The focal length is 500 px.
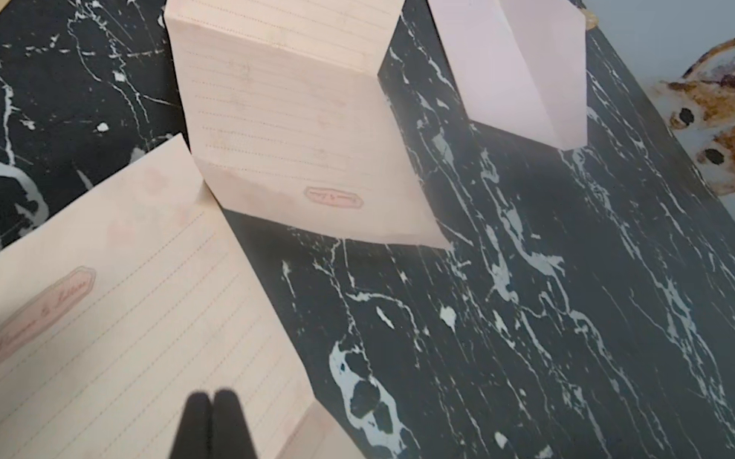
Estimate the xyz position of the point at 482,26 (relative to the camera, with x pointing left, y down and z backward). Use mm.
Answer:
(-89, -154, -423)

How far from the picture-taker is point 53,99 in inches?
5.98

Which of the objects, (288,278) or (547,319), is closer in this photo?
(288,278)

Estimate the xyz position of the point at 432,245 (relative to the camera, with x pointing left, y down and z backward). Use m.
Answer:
(-0.029, 0.006, -0.276)

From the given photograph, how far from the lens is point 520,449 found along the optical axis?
10.72 inches

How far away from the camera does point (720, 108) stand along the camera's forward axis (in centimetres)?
65.3

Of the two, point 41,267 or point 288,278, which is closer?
point 41,267

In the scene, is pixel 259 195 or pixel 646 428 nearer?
pixel 259 195

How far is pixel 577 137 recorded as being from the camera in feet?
1.50

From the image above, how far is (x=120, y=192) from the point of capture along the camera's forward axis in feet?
0.51

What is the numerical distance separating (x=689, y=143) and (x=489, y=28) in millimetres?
355

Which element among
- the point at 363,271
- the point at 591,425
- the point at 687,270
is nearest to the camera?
the point at 363,271

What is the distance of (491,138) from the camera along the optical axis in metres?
0.36

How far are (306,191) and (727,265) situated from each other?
0.48 m

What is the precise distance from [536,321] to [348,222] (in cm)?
13.6

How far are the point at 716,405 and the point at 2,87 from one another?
1.531 feet

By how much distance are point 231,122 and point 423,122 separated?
0.469ft

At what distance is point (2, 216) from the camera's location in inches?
5.17

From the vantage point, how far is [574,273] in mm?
370

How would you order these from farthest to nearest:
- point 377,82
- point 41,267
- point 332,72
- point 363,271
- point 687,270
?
1. point 687,270
2. point 377,82
3. point 332,72
4. point 363,271
5. point 41,267

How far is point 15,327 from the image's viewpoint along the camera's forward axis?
0.12 meters

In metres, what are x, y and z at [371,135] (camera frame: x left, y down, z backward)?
(-0.001, -0.047, -0.272)

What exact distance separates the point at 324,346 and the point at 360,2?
161 millimetres
